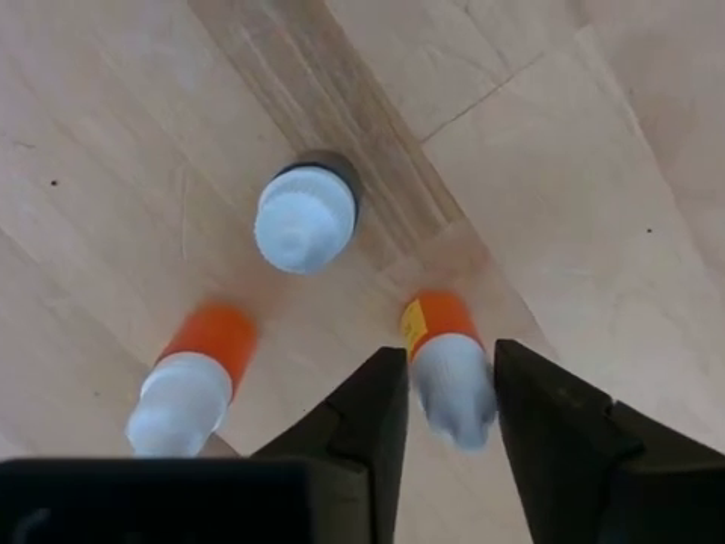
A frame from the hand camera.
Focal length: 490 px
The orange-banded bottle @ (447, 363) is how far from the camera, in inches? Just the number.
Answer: 3.9
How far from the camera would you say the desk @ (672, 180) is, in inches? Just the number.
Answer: 4.6
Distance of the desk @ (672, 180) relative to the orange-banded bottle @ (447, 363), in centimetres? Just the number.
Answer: 7.6
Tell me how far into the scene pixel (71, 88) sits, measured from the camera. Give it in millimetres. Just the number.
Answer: 110
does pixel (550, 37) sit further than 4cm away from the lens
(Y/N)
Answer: Y
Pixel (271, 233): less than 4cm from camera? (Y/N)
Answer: N
